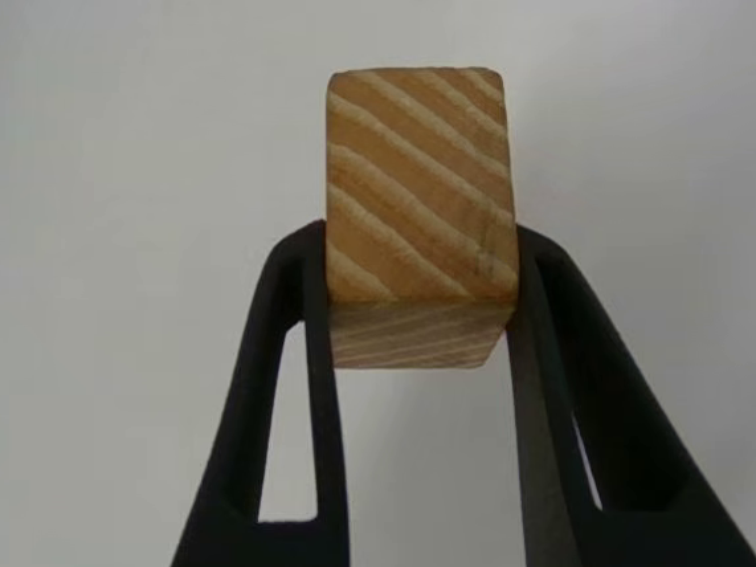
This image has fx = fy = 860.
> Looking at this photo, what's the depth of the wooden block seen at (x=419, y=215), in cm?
11.3 cm
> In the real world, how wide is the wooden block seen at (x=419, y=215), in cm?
2.5 cm
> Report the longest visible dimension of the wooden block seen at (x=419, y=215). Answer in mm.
45 mm
